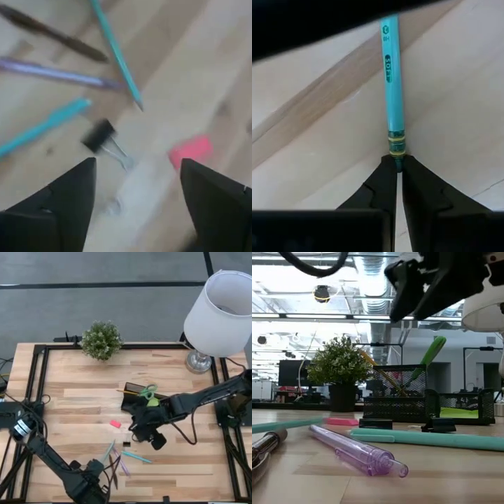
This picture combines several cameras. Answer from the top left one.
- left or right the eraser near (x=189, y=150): right
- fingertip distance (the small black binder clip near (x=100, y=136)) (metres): 0.13
